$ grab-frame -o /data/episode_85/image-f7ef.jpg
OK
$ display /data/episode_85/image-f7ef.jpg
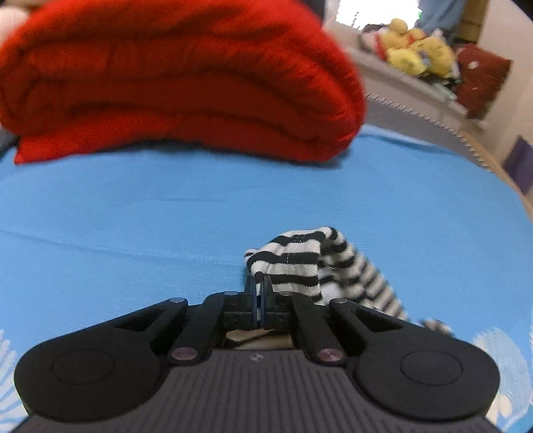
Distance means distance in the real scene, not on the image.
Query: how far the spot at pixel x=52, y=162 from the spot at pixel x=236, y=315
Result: That's roughly 15.8 inches.
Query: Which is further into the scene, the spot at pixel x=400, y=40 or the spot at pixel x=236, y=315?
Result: The spot at pixel x=400, y=40 is further away.
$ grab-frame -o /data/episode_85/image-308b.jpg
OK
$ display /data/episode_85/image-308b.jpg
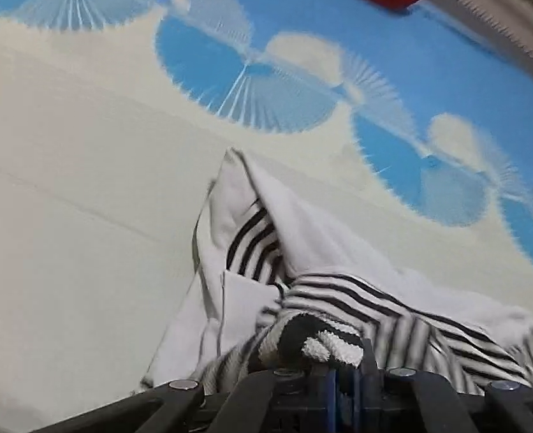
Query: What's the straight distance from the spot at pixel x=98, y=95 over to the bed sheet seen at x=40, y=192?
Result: approx 5.5 inches
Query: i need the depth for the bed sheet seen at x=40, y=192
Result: Approximately 15.4 inches.
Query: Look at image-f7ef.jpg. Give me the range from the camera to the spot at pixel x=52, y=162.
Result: Maybe 11.3 inches.
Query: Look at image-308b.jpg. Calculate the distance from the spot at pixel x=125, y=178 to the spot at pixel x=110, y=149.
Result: 1.5 inches
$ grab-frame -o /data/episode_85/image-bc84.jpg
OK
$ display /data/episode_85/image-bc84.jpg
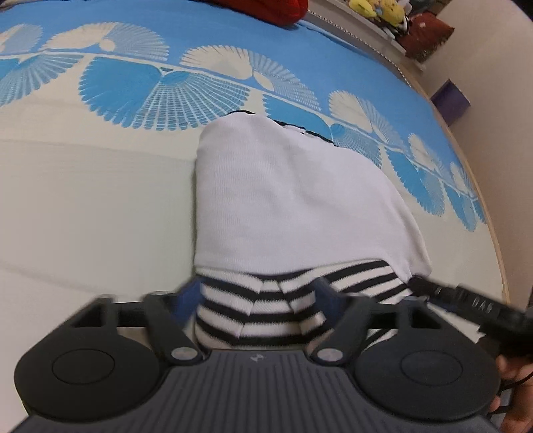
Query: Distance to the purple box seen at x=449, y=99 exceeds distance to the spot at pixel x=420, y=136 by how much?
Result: 12.7 inches farther.
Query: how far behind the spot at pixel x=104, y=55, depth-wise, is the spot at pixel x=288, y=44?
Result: 10.6 inches more distance.
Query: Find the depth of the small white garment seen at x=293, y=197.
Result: Maybe 7.3 inches.
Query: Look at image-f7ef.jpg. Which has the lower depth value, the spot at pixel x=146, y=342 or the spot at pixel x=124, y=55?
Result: Closer: the spot at pixel x=146, y=342
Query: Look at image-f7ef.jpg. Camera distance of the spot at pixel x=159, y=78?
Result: Maybe 8.8 inches.
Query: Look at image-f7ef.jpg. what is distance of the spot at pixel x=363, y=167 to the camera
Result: The spot at pixel x=363, y=167 sits about 16.1 inches away.
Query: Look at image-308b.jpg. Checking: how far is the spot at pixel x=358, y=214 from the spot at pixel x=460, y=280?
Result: About 6.6 inches, straight-line.
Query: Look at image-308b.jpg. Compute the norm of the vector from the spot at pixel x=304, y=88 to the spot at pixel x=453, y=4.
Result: Roughly 36.0 inches.
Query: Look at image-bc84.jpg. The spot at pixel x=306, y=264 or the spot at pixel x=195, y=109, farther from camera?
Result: The spot at pixel x=195, y=109 is deeper.
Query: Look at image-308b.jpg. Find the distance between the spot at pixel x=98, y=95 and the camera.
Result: The spot at pixel x=98, y=95 sits about 18.9 inches away.
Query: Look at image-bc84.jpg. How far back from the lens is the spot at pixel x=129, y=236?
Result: I'd estimate 7.9 inches.
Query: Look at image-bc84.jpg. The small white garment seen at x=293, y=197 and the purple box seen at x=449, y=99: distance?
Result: Approximately 59.0 inches.
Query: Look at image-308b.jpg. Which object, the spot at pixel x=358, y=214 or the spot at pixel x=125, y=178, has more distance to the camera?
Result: My answer is the spot at pixel x=358, y=214.
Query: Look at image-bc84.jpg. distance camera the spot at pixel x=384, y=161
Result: Estimated at 18.3 inches.
